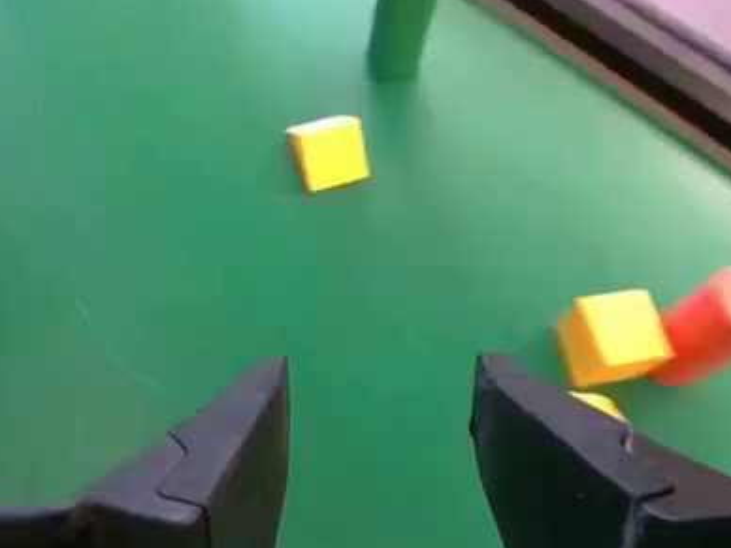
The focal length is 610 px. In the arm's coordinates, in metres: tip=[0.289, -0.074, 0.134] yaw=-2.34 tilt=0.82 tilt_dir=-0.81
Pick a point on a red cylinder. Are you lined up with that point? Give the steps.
Red cylinder: at (728, 317)
Where the gripper would land if it went straight down: (343, 485)
Gap right in the image ≈ 0.133 m
Gap up in the image ≈ 0.049 m
Image right, in the arm's axes = (cos(yaw), sin(yaw)) = (cos(-2.34), sin(-2.34)) = (-0.696, -0.718)
Image up, in the arm's axes = (-sin(yaw), cos(yaw)) = (0.718, -0.696)
Move = gap right × image right + gap up × image up = 0.133 × (-0.696, -0.718) + 0.049 × (0.718, -0.696) = (-0.057, -0.130) m
Target = tip + move = (0.289, -0.074) + (-0.057, -0.130) = (0.232, -0.204) m
Length of the move = √((-0.057)² + (-0.130)²) = 0.142 m
Lined up (within 0.02 m)? 0.142 ≥ 0.02, so no
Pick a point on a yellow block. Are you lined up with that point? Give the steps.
Yellow block: at (328, 151)
Where the gripper would land if it went straight down: (343, 485)
Gap right in the image ≈ -0.007 m
Gap up in the image ≈ 0.148 m
Image right, in the arm's axes = (cos(yaw), sin(yaw)) = (cos(-2.34), sin(-2.34)) = (-0.696, -0.718)
Image up, in the arm's axes = (-sin(yaw), cos(yaw)) = (0.718, -0.696)
Move = gap right × image right + gap up × image up = -0.007 × (-0.696, -0.718) + 0.148 × (0.718, -0.696) = (0.111, -0.098) m
Target = tip + move = (0.289, -0.074) + (0.111, -0.098) = (0.400, -0.172) m
Length of the move = √(0.111² + (-0.098)²) = 0.148 m
Lined up (within 0.02 m)? 0.148 ≥ 0.02, so no
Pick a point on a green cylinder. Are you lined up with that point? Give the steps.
Green cylinder: at (406, 10)
Where the gripper would land if it went straight down: (343, 485)
Gap right in the image ≈ 0.030 m
Gap up in the image ≈ 0.211 m
Image right, in the arm's axes = (cos(yaw), sin(yaw)) = (cos(-2.34), sin(-2.34)) = (-0.696, -0.718)
Image up, in the arm's axes = (-sin(yaw), cos(yaw)) = (0.718, -0.696)
Move = gap right × image right + gap up × image up = 0.030 × (-0.696, -0.718) + 0.211 × (0.718, -0.696) = (0.131, -0.168) m
Target = tip + move = (0.289, -0.074) + (0.131, -0.168) = (0.420, -0.242) m
Length of the move = √(0.131² + (-0.168)²) = 0.213 m
Lined up (within 0.02 m)? 0.213 ≥ 0.02, so no
